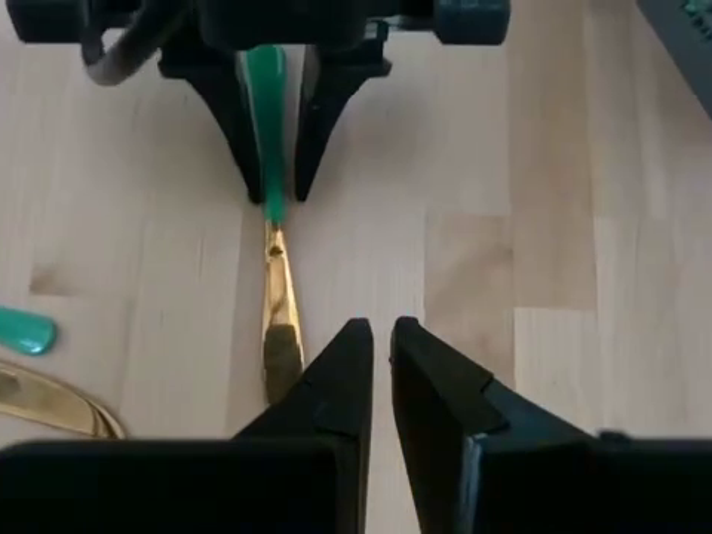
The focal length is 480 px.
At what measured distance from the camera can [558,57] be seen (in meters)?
0.287

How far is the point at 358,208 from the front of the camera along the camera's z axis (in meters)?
0.250

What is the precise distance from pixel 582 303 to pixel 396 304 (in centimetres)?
10.1

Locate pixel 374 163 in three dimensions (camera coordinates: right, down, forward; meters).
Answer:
(0.009, -0.055, 0.256)

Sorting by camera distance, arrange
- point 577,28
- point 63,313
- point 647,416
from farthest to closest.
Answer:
point 577,28, point 647,416, point 63,313

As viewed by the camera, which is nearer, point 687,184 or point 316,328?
point 316,328

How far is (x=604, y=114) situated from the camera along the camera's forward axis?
0.284 meters

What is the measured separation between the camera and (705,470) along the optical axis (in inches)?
1.36

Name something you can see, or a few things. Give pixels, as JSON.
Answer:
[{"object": "handle", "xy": [261, 120]}]

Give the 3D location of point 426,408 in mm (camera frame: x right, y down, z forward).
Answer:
(11, 23, 78)

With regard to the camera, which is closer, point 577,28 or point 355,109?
point 355,109

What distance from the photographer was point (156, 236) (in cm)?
23.0

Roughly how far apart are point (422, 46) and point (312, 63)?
0.308 ft

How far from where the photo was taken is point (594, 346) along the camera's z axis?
257mm

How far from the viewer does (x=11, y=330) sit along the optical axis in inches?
8.23

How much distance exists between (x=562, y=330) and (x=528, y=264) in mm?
38

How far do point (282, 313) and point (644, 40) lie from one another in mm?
274

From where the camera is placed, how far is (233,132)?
0.683 feet
